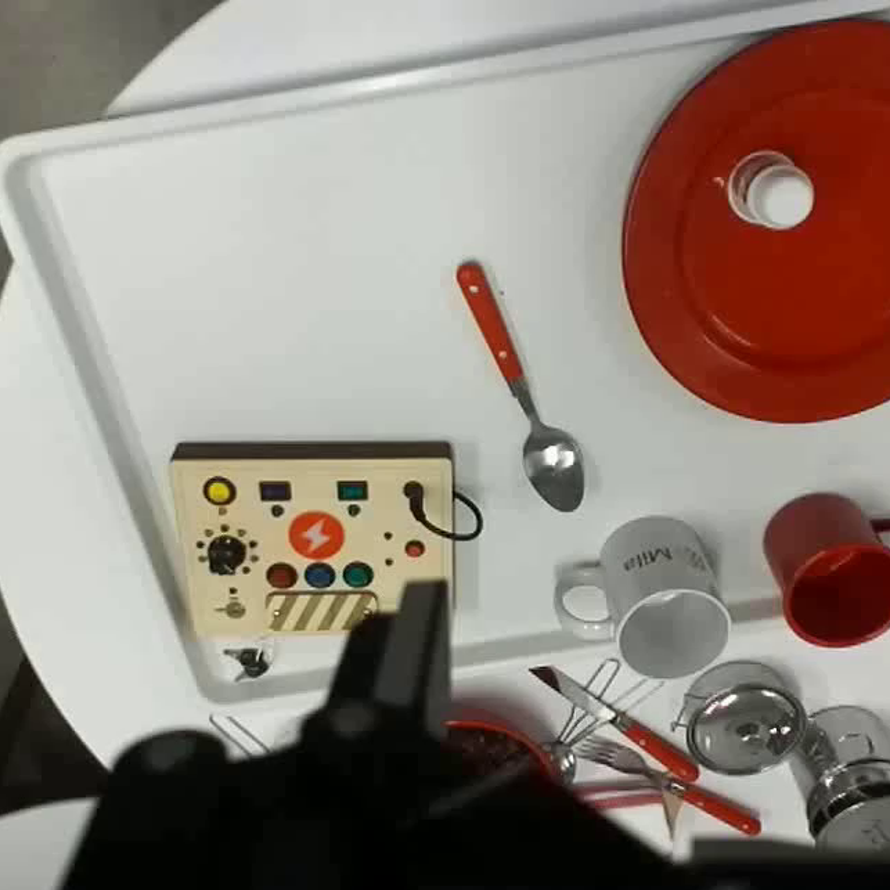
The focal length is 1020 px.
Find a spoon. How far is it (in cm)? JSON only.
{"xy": [550, 447], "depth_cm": 72.9}
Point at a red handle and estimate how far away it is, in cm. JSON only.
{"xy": [469, 274], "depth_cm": 66.4}
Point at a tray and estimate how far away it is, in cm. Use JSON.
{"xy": [242, 233], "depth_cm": 65.5}
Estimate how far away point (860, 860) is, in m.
0.097
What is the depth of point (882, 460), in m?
0.760
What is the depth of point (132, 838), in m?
0.094
